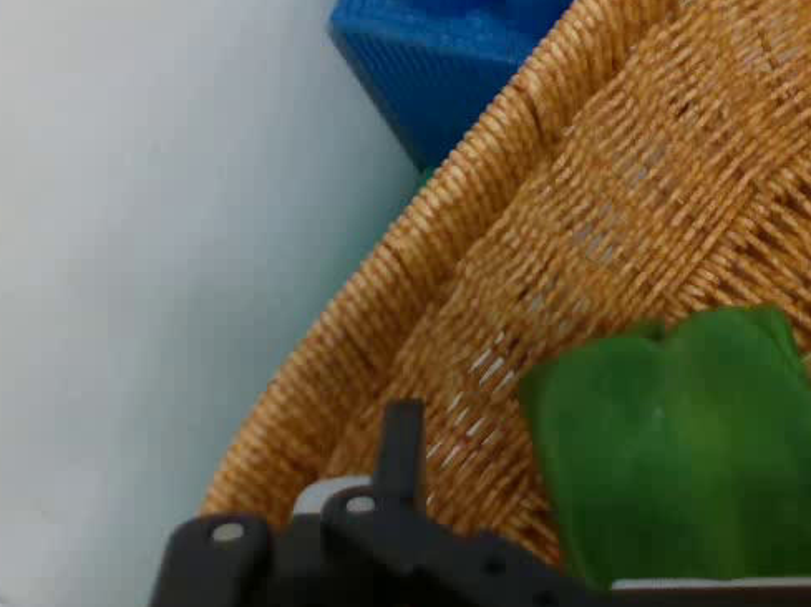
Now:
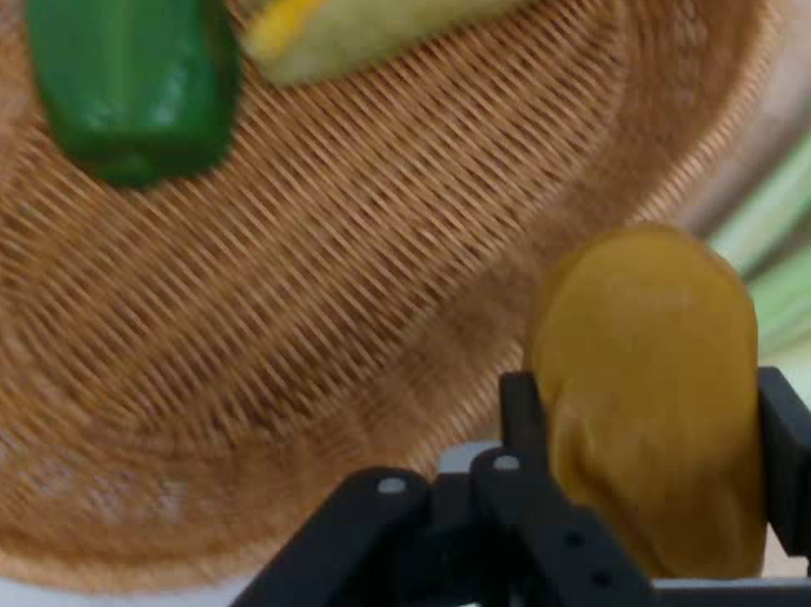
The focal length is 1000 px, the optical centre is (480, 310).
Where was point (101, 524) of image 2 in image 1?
out of view
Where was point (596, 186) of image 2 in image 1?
out of view
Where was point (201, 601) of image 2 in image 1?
out of view
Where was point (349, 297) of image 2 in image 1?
out of view
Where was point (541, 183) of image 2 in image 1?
out of view
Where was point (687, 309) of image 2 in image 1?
out of view
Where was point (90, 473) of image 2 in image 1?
out of view
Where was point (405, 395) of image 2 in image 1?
out of view
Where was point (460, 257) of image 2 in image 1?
out of view
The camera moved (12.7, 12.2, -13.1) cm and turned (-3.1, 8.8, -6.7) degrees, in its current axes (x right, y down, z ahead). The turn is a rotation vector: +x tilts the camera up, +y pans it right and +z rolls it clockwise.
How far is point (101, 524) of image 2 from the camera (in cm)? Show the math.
Same point in image 1: out of view, so can't triangulate
Depth by eye ≈ 33.2 cm
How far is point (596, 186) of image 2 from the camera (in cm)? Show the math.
Same point in image 1: out of view, so can't triangulate
Depth by eye ≈ 36.9 cm
